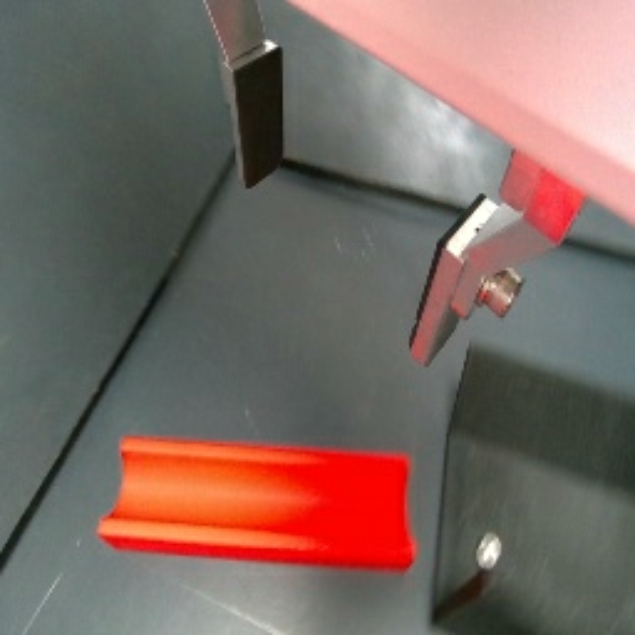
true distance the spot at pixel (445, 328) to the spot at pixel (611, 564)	15 cm
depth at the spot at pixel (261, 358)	25 cm
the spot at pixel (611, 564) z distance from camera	19 cm
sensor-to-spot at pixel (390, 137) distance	31 cm
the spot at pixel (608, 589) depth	19 cm
